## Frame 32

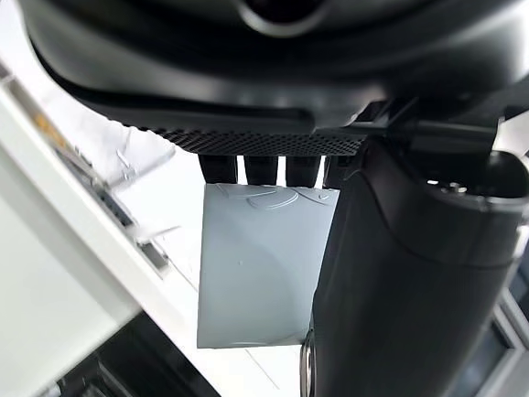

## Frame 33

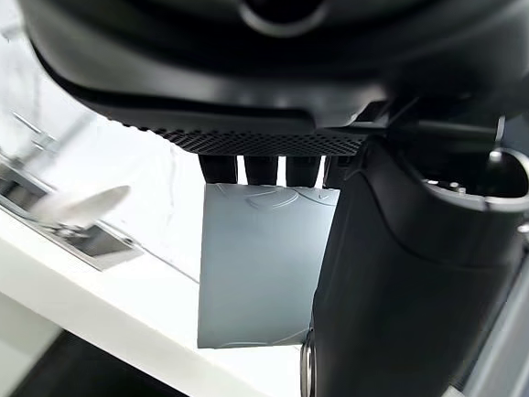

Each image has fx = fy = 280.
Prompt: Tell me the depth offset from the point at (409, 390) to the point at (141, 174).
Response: 0.737 m

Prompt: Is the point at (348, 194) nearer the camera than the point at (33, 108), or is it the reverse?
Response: the point at (348, 194)

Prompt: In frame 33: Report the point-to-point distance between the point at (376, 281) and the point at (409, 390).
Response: 0.030 m

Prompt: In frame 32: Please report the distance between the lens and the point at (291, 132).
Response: 0.064 m

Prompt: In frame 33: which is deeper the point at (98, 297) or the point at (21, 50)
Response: the point at (21, 50)

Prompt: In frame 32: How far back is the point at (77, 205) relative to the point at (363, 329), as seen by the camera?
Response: 0.390 m

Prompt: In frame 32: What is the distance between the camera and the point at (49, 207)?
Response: 0.450 m

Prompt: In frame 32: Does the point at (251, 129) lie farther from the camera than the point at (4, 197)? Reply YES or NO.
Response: NO

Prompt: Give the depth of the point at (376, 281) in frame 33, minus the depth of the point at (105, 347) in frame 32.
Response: -0.403 m

